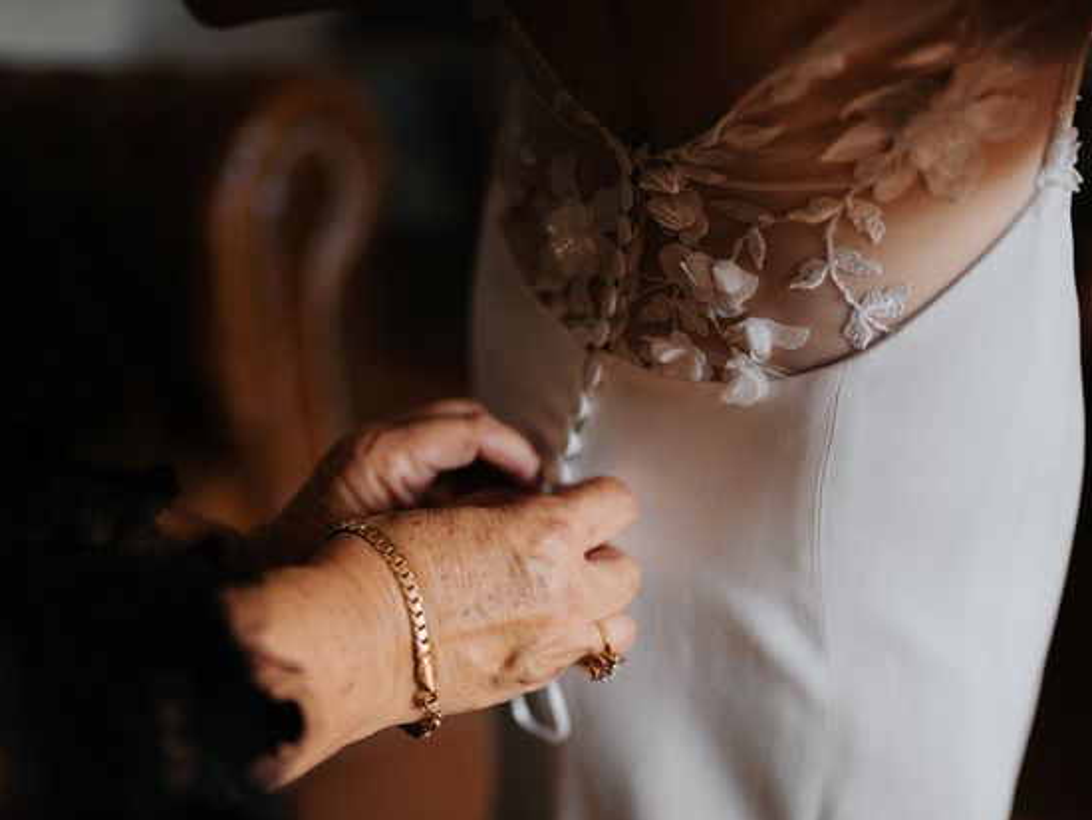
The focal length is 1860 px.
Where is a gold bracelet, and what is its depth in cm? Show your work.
Location: (413, 622)
Edges: (374, 527), (437, 727)
Apparent size = √((437 - 374)² + (727 - 527)²) = 210 px
Physical size ≈ 6.5 cm
Depth = focal length · physical size / apparent size = 1860 · 6.5 / 210 = 57.6 cm
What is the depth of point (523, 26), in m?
0.629
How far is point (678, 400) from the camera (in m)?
0.626
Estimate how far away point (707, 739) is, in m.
0.652
